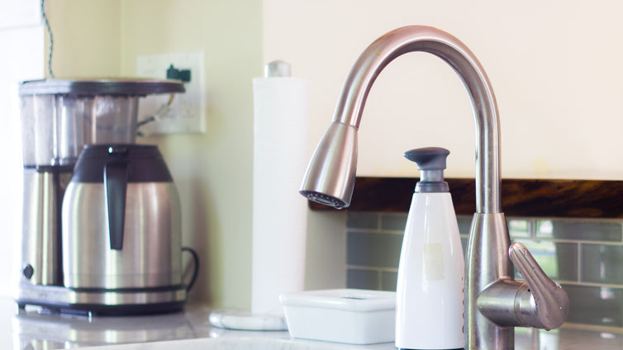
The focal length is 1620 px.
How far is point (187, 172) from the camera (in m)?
2.164
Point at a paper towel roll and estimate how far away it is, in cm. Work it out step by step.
Position in the image: (279, 190)
Endpoints: (274, 314), (281, 77)
Apparent span = √((281 - 274)² + (314 - 77)²) = 237 px
Actual span ≈ 28.4 cm
Depth = focal length · actual span / apparent span = 1620 · 28.4 / 237 = 194.1 cm
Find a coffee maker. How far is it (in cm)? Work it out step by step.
Position in the image: (97, 202)
Endpoints: (76, 81), (115, 314)
Apparent span = √((115 - 76)² + (314 - 81)²) = 236 px
Actual span ≈ 29.8 cm
Depth = focal length · actual span / apparent span = 1620 · 29.8 / 236 = 204.6 cm
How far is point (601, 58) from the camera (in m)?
2.494
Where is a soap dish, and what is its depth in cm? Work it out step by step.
Position in the image: (342, 315)
Endpoints: (285, 313), (395, 319)
Apparent span = √((395 - 285)² + (319 - 313)²) = 110 px
Actual span ≈ 12.1 cm
Depth = focal length · actual span / apparent span = 1620 · 12.1 / 110 = 178.2 cm
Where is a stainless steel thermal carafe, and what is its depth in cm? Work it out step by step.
Position in the image: (121, 220)
Endpoints: (119, 144), (122, 288)
Apparent span = √((122 - 119)² + (288 - 144)²) = 144 px
Actual span ≈ 17.9 cm
Depth = focal length · actual span / apparent span = 1620 · 17.9 / 144 = 201.4 cm
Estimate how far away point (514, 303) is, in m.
1.625
